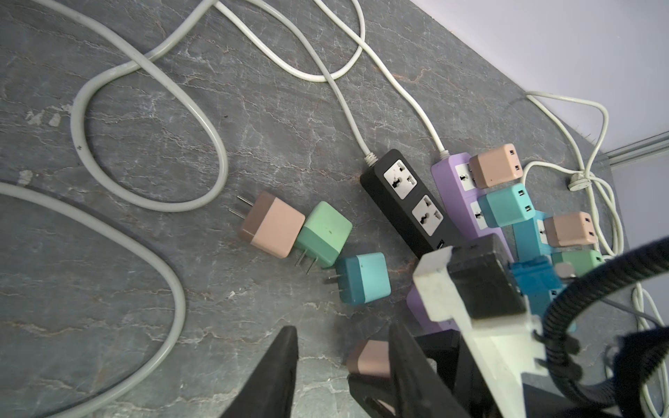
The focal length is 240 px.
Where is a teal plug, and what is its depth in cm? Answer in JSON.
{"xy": [507, 206], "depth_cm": 27.9}
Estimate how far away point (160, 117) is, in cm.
21.2
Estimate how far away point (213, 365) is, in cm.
18.3
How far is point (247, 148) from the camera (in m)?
0.237
